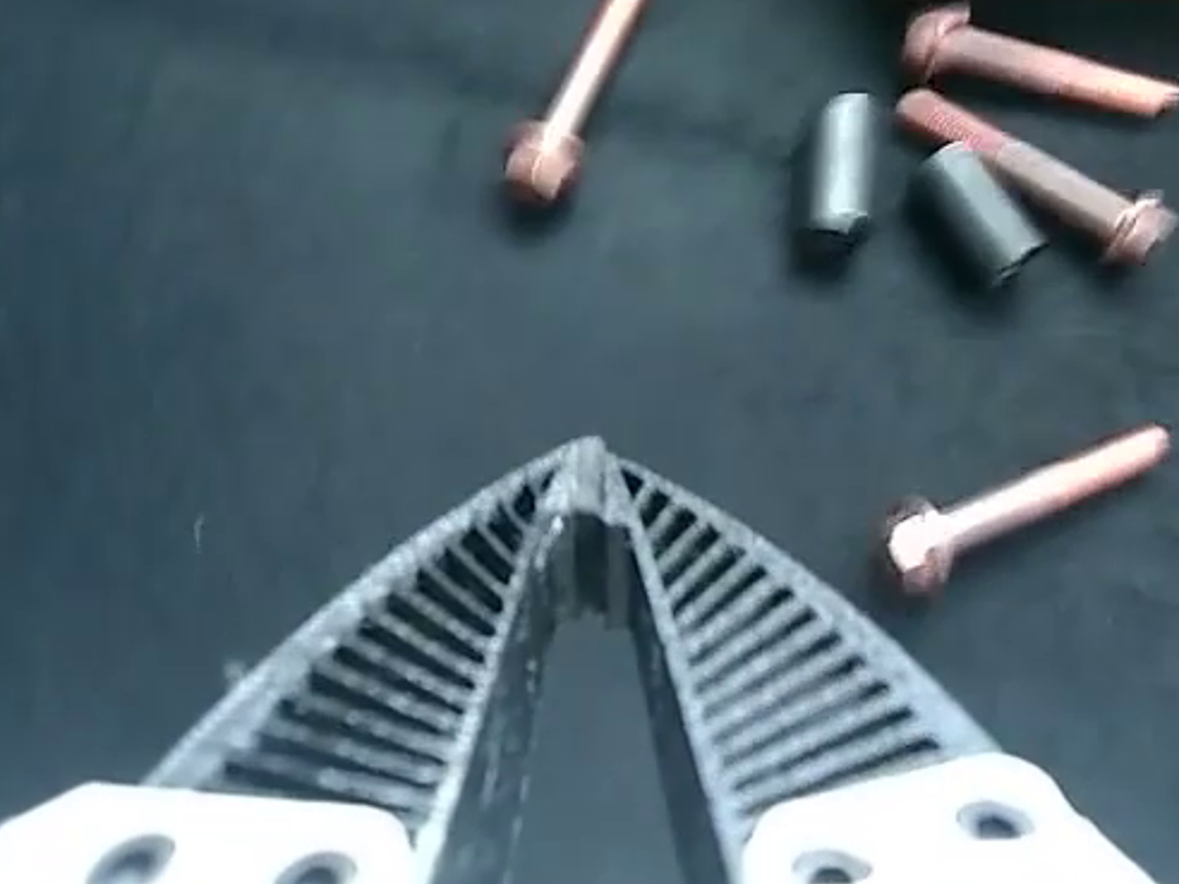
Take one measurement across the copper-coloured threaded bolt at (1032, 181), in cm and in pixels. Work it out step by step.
Real size ≈ 7.3 cm
Endpoints: (902, 123), (1164, 240)
Size in the image = √((1164 − 902)² + (240 − 123)²) = 287 px
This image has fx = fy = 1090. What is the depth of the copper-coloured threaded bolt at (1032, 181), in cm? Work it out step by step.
Distance from the camera = focal length × real size / size in the image = 1090 × 7.3 / 287 = 27.7 cm
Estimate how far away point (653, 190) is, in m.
0.29
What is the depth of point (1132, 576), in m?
0.25
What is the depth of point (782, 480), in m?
0.26
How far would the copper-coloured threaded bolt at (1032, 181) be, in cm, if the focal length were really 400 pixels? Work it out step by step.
Distance from the camera = focal length × real size / size in the image = 400 × 7.3 / 287 = 10.2 cm
